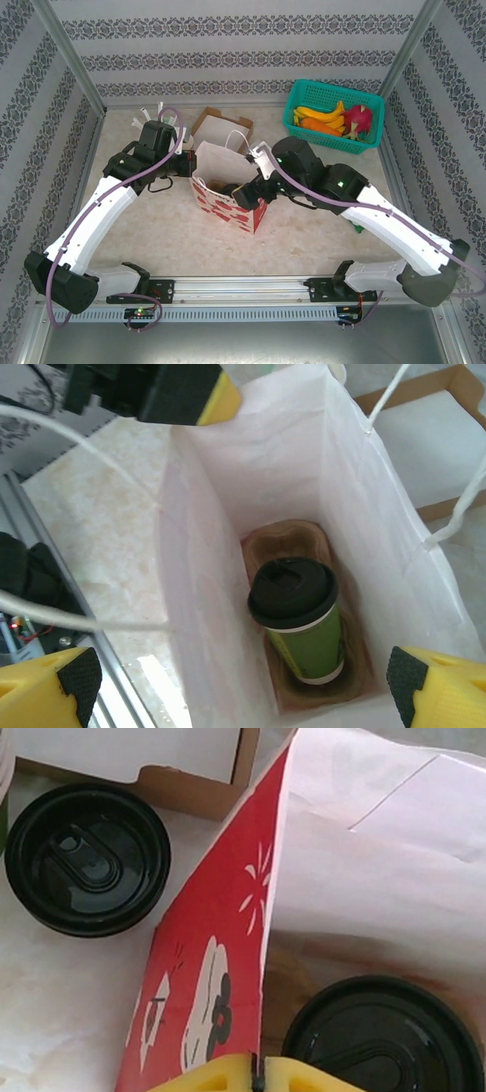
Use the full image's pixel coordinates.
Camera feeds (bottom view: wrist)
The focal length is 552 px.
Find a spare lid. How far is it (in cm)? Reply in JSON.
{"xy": [86, 858], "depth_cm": 32.2}
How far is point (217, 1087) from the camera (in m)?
0.082
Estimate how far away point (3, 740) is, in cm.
20.5
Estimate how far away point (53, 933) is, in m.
0.325
